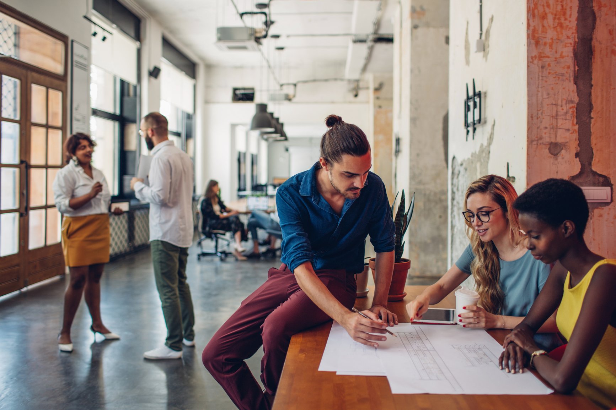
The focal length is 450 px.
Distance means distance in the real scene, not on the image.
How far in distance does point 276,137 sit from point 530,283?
7809 millimetres

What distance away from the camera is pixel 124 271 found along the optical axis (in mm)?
5527

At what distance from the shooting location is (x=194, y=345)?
307cm

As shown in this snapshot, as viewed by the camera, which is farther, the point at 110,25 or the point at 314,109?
the point at 314,109

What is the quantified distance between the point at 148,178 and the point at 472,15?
2252mm

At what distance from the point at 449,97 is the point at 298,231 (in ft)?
7.61

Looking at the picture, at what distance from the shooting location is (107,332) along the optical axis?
3176 mm

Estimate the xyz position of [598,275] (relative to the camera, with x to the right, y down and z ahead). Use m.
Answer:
(0.63, 0.15, 0.99)

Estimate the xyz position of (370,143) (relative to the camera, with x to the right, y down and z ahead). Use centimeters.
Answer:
(143, -140, 1034)

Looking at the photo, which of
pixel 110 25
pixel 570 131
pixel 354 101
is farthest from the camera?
pixel 354 101

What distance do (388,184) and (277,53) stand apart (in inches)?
146

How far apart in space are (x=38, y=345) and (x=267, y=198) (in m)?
4.26

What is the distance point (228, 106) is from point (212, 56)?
1.23m

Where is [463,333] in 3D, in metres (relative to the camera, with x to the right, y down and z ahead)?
(0.44, 0.37, 1.29)

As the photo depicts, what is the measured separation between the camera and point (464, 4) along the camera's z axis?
2953mm

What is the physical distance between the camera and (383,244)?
1.64 metres

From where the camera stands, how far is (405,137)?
5.20 meters

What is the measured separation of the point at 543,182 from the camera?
1.09 metres

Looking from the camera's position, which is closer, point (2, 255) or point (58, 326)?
point (58, 326)

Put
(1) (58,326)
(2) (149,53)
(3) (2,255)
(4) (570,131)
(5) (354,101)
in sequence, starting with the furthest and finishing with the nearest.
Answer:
(5) (354,101) > (2) (149,53) > (3) (2,255) > (1) (58,326) > (4) (570,131)

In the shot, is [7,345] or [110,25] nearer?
[7,345]

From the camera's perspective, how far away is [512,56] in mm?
2139

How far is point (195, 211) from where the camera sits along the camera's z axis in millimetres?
9609
